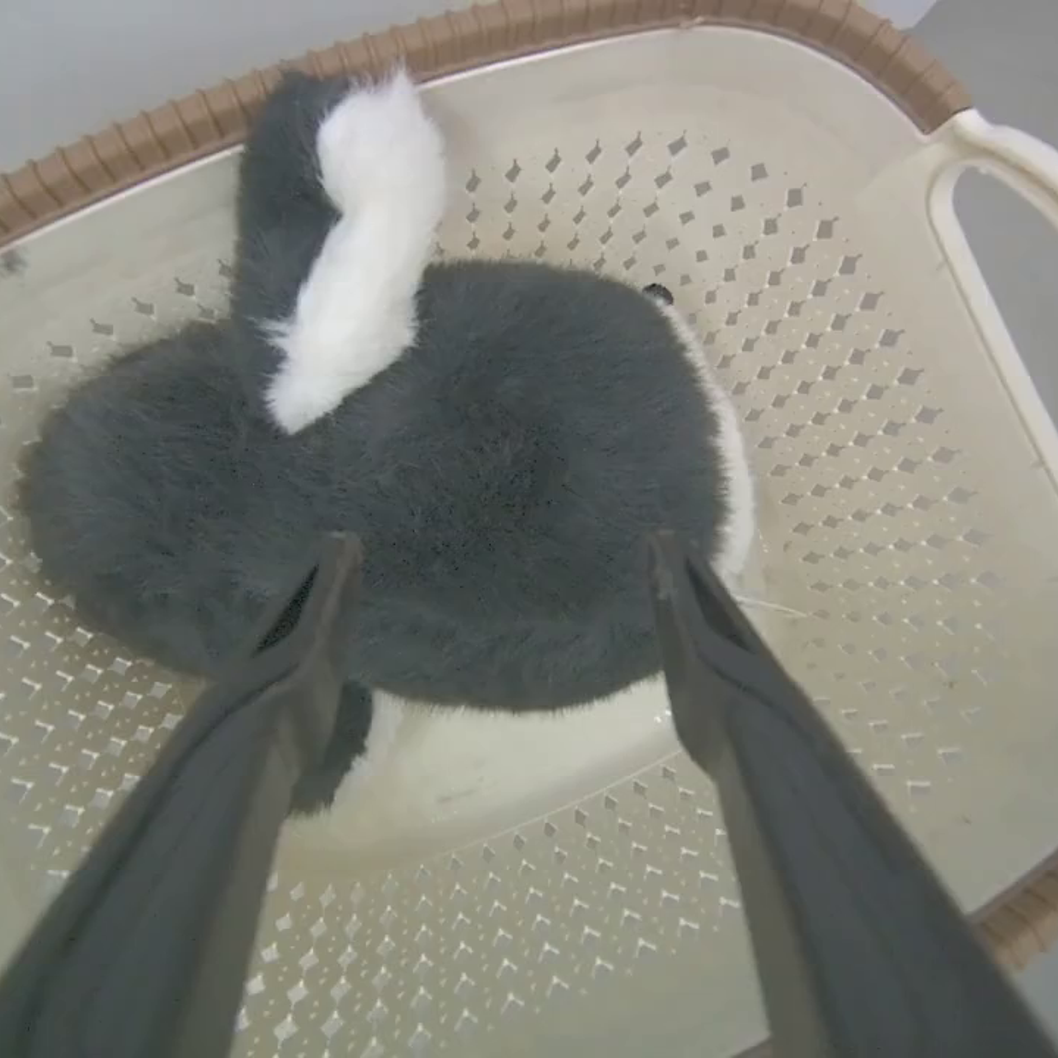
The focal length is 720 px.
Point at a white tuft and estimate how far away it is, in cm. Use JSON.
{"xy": [344, 335], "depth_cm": 17.6}
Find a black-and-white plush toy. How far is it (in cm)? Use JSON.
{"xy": [469, 409], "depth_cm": 19.0}
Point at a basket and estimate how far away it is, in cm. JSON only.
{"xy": [710, 149], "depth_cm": 20.3}
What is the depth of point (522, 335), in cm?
19.8
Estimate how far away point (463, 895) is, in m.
0.248
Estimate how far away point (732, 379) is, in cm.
28.2
